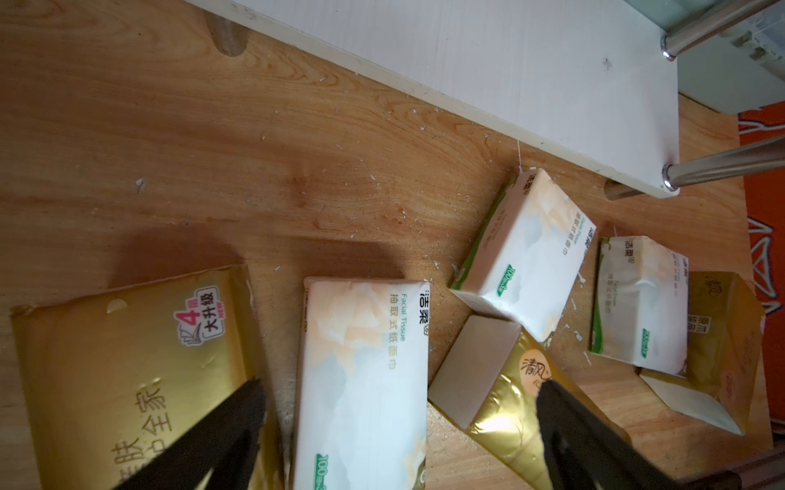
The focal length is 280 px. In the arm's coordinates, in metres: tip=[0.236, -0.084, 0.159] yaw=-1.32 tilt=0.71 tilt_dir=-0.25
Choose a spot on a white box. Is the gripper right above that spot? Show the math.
White box: at (361, 382)
Where the gripper would land: (344, 340)
Offset right in the image ≈ 0.011 m
Offset up in the image ≈ -0.026 m
Image right, in the arm's axes = (cos(yaw), sin(yaw)) = (cos(-1.32), sin(-1.32)) = (0.248, -0.969)
Image up, in the arm's axes = (-sin(yaw), cos(yaw)) = (0.969, 0.248)
Move = offset right · image right + offset up · image up = 0.011 · (0.248, -0.969) + (-0.026) · (0.969, 0.248) = (-0.022, -0.017) m
Target = tip + move = (0.236, -0.084) + (-0.022, -0.017) = (0.214, -0.101) m
Distance to move = √((-0.022)² + (-0.017)²) = 0.028 m
Lined up (within 0.02 m)? 0.028 ≥ 0.02, so no
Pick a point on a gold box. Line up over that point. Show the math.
Gold box: at (127, 360)
Where the gripper would land: (344, 340)
Offset right in the image ≈ -0.101 m
Offset up in the image ≈ 0.003 m
Image right, in the arm's axes = (cos(yaw), sin(yaw)) = (cos(-1.32), sin(-1.32)) = (0.248, -0.969)
Image up, in the arm's axes = (-sin(yaw), cos(yaw)) = (0.969, 0.248)
Move = offset right · image right + offset up · image up = -0.101 · (0.248, -0.969) + 0.003 · (0.969, 0.248) = (-0.022, 0.099) m
Target = tip + move = (0.236, -0.084) + (-0.022, 0.099) = (0.214, 0.015) m
Distance to move = √((-0.022)² + 0.099²) = 0.101 m
Lined up before moving (within 0.02 m)? 0.101 ≥ 0.02, so no
